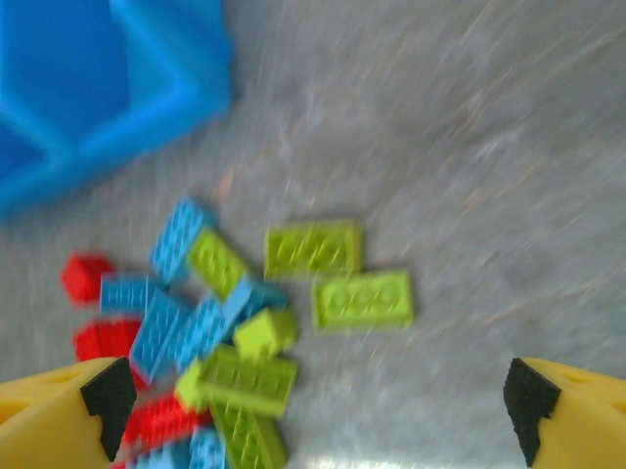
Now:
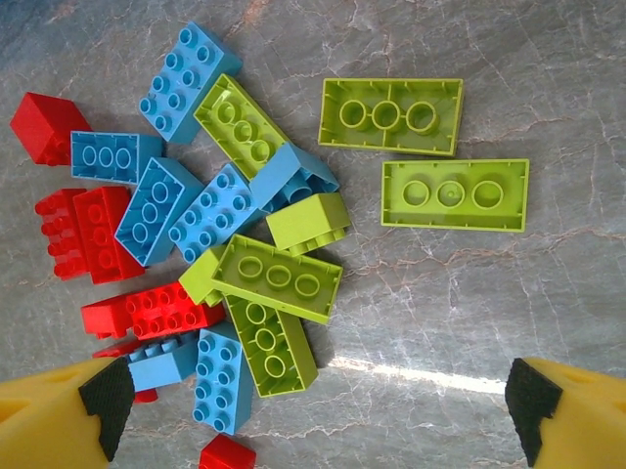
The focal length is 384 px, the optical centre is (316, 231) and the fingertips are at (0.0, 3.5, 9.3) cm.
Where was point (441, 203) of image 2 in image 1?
[354, 309]
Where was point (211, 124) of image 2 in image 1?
[198, 265]
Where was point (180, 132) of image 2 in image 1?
[176, 272]
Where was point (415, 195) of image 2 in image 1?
[338, 305]
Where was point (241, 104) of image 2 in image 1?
[217, 248]
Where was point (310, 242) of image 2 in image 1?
[268, 350]
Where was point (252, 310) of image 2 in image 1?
[230, 409]
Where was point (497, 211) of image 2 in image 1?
[393, 311]
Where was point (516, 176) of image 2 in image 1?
[401, 284]
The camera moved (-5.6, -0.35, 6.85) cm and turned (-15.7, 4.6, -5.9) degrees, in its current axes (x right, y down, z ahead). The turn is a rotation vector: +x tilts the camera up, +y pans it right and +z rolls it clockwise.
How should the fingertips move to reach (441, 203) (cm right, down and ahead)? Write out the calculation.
Same point in image 1: (354, 309)
Lens distortion: small
Corrected for the turn = (354, 309) rotated by (15.7, -4.6, 5.9) degrees = (320, 205)
Parallax in x = 320 - 441 = -121 px
Pixels from centre = 320 - 316 = 4 px
Depth = (focal length × move right - pixels from centre × move ahead) / parallax = (384 × (-5.6) - 4 × 6.85) / (-121) = (-2150.4 - 27.4) / (-121) = -2177.8 / (-121) = 18.0 cm
Right of the camera = (x - centre x) × depth / focal length = (441 - 316) × 18.0 / 384 = 5.9 cm
Down from the camera = (y - centre y) × depth / focal length = (203 - 231) × 18.0 / 384 = -1.3 cm
From the fingertips = (right, down, depth) - fingertips = (5.9, -1.3, 18.0) - (0.0, 3.5, 9.3) = (5.9, -4.8, 8.7) cm
Between the fingers? no
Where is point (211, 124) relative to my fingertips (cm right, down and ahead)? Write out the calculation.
Same point in image 1: (198, 265)
Lens distortion: small
Corrected for the turn = (198, 265) rotated by (15.7, -4.6, 5.9) degrees = (163, 144)
Parallax in x = 163 - 211 = -48 px
Pixels from centre = 163 - 316 = -153 px
Depth = (focal length × move right - pixels from centre × move ahead) / parallax = (384 × (-5.6) - (-153) × 6.85) / (-48) = (-2150.4 - (-1048.05)) / (-48) = -1102.35 / (-48) = 23.0 cm
Right of the camera = (x - centre x) × depth / focal length = (211 - 316) × 23.0 / 384 = -6.3 cm
Down from the camera = (y - centre y) × depth / focal length = (124 - 231) × 23.0 / 384 = -6.4 cm
From the fingertips = (right, down, depth) - fingertips = (-6.3, -6.4, 23.0) - (0.0, 3.5, 9.3) = (-6.3, -9.9, 13.7) cm
Between the fingers? no
